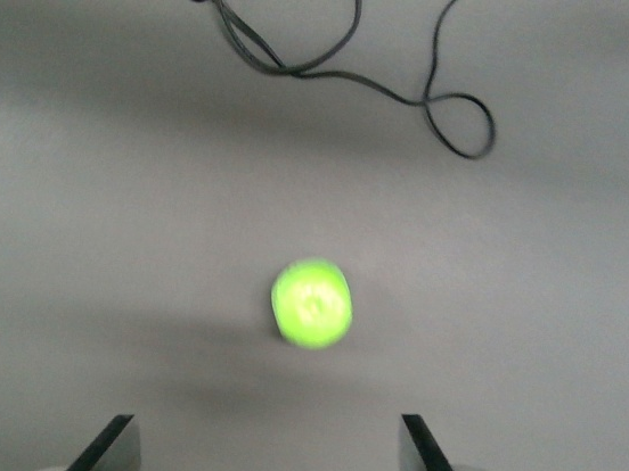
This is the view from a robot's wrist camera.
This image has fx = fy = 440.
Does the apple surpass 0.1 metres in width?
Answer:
No.
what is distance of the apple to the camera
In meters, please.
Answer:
0.343 metres.
